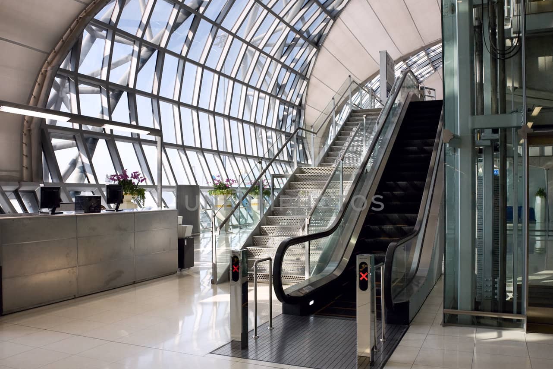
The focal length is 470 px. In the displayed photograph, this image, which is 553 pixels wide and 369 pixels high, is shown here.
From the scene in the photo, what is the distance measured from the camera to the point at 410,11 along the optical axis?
2822 cm

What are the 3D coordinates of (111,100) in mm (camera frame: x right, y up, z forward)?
(-5123, 2600, 14899)

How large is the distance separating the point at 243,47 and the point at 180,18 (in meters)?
4.61

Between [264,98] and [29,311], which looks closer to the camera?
[29,311]

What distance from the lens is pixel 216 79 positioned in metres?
20.0

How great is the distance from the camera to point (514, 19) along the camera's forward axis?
5866 mm

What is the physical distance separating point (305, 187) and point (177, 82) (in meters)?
8.55

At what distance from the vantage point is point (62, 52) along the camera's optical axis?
1276cm

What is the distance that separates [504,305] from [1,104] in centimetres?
753

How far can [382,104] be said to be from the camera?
17.5 m

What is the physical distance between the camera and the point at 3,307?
646 centimetres

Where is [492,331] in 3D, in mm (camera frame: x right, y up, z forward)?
(2584, -1751, 5551)

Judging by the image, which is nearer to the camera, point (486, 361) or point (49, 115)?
point (486, 361)

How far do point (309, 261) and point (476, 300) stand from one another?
2646 mm

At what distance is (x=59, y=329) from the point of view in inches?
229

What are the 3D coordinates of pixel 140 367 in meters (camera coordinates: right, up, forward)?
(-1.28, -1.73, 4.41)

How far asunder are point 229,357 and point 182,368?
52cm

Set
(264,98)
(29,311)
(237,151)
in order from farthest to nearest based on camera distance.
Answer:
(264,98)
(237,151)
(29,311)

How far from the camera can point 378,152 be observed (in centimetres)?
1082

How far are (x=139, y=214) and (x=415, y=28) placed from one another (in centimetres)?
2639

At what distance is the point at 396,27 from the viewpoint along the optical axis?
29459mm

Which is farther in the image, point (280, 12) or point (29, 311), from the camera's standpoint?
point (280, 12)

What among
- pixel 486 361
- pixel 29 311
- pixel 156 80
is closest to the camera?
pixel 486 361
